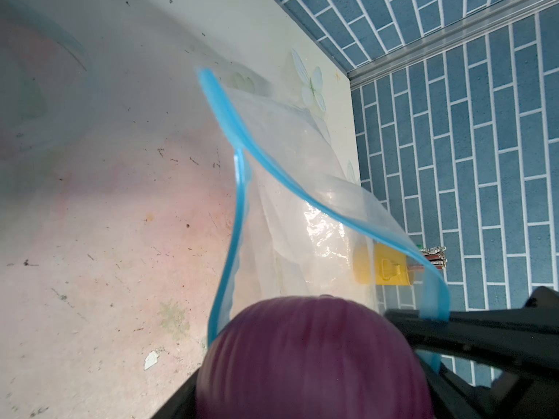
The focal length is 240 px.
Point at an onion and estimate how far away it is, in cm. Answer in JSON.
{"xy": [309, 363], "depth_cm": 6.2}
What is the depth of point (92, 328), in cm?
16.6
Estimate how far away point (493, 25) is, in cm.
51.6
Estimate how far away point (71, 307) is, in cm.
15.7
